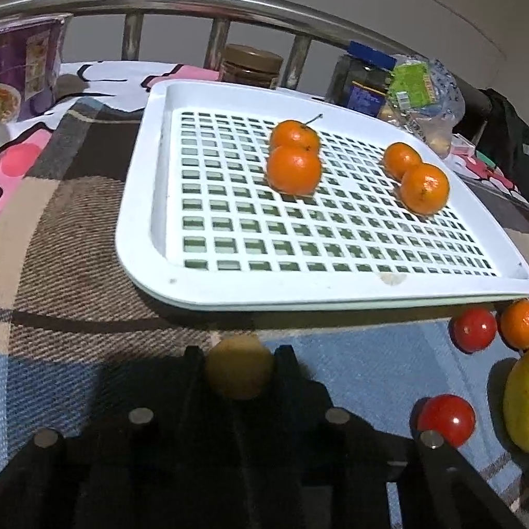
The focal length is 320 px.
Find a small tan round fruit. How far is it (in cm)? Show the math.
Position in the image: (240, 366)
Opposite edges: (217, 342), (262, 392)
Size in the image = √((262 - 217)² + (392 - 342)²) = 67 px
Physical size ≈ 2.5 cm
Depth = focal length · physical size / size in the image = 320 · 2.5 / 67 = 11.9 cm
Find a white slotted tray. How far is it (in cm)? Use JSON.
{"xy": [149, 207], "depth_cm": 13.3}
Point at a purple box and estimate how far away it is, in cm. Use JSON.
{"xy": [17, 61], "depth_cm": 18.8}
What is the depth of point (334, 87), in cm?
33.7
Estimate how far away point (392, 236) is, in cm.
20.3
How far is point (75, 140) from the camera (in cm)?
21.2
